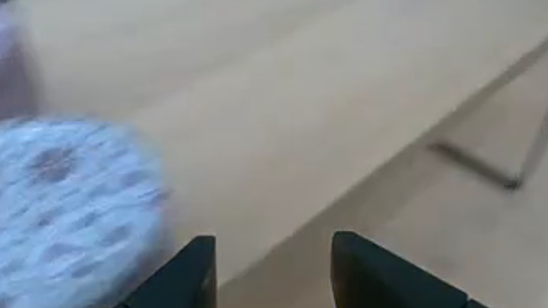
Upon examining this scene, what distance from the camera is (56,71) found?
20.7 cm

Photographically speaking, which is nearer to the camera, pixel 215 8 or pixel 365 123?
pixel 365 123

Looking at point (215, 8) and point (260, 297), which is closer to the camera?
point (215, 8)

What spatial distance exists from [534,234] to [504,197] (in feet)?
0.106

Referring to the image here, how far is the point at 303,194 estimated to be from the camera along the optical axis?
16.4cm

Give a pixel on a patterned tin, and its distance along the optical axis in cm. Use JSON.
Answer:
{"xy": [12, 228], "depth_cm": 9.8}

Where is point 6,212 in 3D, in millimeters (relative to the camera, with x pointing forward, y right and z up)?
(101, -54, -12)

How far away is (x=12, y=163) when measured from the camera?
0.110m

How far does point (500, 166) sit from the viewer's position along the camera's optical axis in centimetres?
39.1

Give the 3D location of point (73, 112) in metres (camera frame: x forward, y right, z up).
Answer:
(0.188, -0.073, 0.015)

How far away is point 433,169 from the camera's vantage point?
15.21 inches

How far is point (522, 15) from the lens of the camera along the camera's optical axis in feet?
0.815

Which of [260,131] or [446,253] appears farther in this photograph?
[446,253]

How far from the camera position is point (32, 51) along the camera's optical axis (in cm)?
21.7

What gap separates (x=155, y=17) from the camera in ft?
0.785

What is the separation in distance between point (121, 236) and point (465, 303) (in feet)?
0.198

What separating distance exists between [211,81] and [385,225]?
0.187 m

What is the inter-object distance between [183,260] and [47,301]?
25 mm
